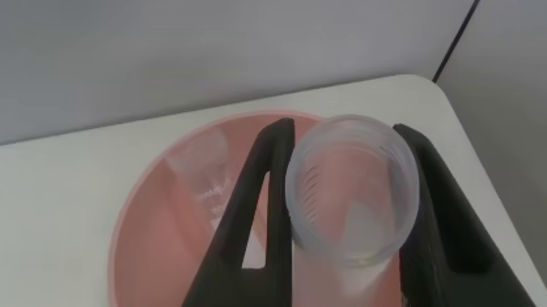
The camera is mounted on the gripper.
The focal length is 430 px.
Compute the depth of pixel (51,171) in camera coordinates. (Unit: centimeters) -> 29.4
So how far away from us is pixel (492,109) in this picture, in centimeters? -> 34.4
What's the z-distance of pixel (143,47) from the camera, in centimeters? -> 26.0
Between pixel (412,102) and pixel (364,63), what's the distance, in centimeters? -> 5.0
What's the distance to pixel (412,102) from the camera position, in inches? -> 13.0
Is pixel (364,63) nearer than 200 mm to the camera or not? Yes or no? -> No
